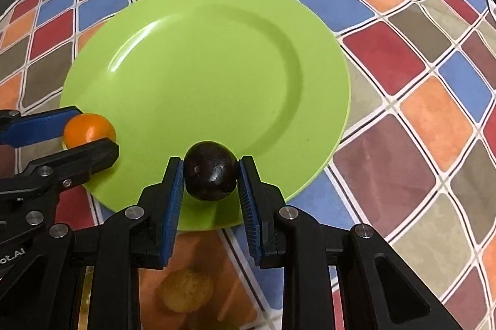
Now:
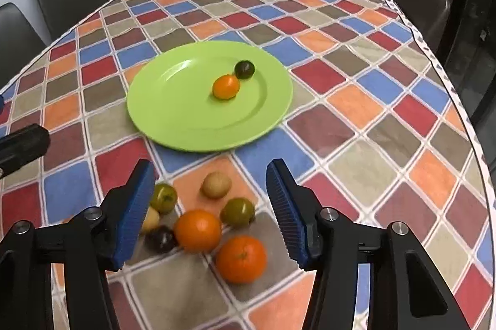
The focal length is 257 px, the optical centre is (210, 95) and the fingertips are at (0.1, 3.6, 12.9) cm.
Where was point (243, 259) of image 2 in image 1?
out of view
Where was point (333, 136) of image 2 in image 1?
[405, 188]
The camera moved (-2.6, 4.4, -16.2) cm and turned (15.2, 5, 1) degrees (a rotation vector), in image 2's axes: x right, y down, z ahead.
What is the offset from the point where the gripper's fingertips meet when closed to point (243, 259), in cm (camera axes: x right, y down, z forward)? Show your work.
In image 1: out of view, so can't triangulate
Depth by eye ≈ 16.4 cm
Right of the camera ≈ 2.5 cm
Down from the camera ≈ 12.3 cm
Offset = (right, down, depth) - fingertips = (2.5, 12.3, 16.4) - (0.1, 3.6, 12.9) = (2.4, 8.7, 3.5) cm
Between the fingers? no
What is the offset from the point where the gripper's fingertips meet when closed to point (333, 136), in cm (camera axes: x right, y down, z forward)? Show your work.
In image 1: (405, 188)
Lens distortion: too large to triangulate
Depth by eye ≈ 28.0 cm
Right of the camera ≈ 14.7 cm
Down from the camera ≈ 4.9 cm
Offset = (right, down, depth) - fingertips = (14.7, 4.9, 28.0) - (0.1, 3.6, 12.9) = (14.6, 1.3, 15.1) cm
Between the fingers? no
